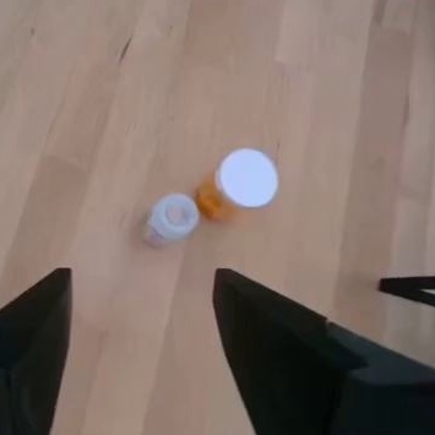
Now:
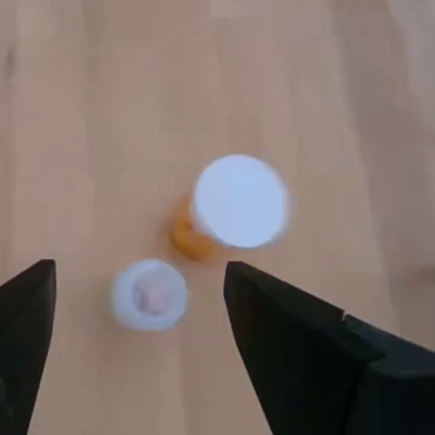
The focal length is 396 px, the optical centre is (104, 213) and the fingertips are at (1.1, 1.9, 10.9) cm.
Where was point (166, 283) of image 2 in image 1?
[187, 209]
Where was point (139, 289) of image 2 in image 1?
[170, 206]
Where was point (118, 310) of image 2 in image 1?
[152, 220]
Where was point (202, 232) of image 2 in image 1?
[219, 192]
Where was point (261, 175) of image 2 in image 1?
[265, 164]
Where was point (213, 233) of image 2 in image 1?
[225, 195]
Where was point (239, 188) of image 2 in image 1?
[249, 168]
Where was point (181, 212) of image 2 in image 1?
[209, 177]
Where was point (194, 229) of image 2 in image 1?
[214, 189]
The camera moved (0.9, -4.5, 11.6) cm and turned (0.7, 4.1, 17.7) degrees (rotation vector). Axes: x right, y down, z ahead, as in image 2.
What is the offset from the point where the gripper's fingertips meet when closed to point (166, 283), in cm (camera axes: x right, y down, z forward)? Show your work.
In image 1: (187, 209)
Lens distortion: small
Without the rotation = (187, 209) rotated by (-0.7, -4.1, -17.7) degrees = (154, 193)
Shift in y = 193 - 283 = -90 px
Pixels from centre = 193 - 213 = -20 px
Depth = (focal length * move down - pixels from centre * move ahead) / shift = (396 * (-4.5) - (-20) * 11.6) / (-90) = (-1782 - (-232)) / (-90) = -1550 / (-90) = 17.2 cm
Right of the camera = (x - centre x) * depth / focal length = (166 - 104) * 17.2 / 396 = 2.7 cm
Down from the camera = (y - centre y) * depth / focal length = (283 - 213) * 17.2 / 396 = 3.0 cm
From the fingertips = (right, down, depth) - fingertips = (2.7, 3.0, 17.2) - (1.1, 1.9, 10.9) = (1.6, 1.1, 6.3) cm
Between the fingers? no
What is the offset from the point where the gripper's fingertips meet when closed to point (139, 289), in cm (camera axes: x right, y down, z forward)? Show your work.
In image 1: (170, 206)
Lens distortion: small
Without the rotation = (170, 206) rotated by (-0.7, -4.1, -17.7) degrees = (137, 196)
Shift in y = 196 - 289 = -93 px
Pixels from centre = 196 - 213 = -17 px
Depth = (focal length * move down - pixels from centre * move ahead) / shift = (396 * (-4.5) - (-17) * 11.6) / (-93) = (-1782 - (-197.2)) / (-93) = -1584.8 / (-93) = 17.0 cm
Right of the camera = (x - centre x) * depth / focal length = (139 - 104) * 17.0 / 396 = 1.5 cm
Down from the camera = (y - centre y) * depth / focal length = (289 - 213) * 17.0 / 396 = 3.3 cm
From the fingertips = (right, down, depth) - fingertips = (1.5, 3.3, 17.0) - (1.1, 1.9, 10.9) = (0.4, 1.4, 6.1) cm
Between the fingers? no
